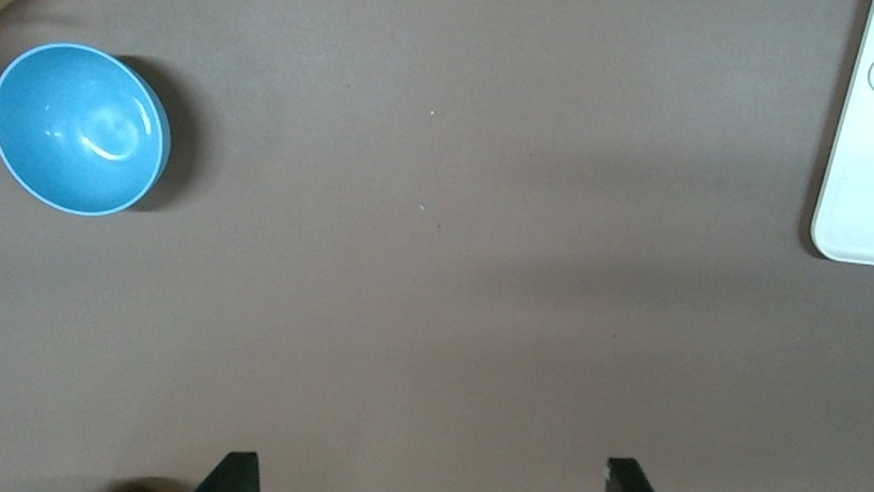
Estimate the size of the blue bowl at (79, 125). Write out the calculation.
Actual span ≈ 13.2 cm
Opposite edges: (22, 184), (135, 72)
Span in pixels = √((135 − 22)² + (184 − 72)²) = 159 px
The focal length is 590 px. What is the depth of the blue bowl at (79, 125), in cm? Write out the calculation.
Distance from the camera = focal length × actual span / span in pixels = 590 × 13.2 / 159 = 49.0 cm
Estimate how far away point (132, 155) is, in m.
0.51
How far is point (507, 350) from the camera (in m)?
0.58
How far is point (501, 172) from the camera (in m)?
0.54
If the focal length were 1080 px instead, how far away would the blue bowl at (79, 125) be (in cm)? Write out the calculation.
Distance from the camera = focal length × actual span / span in pixels = 1080 × 13.2 / 159 = 89.7 cm
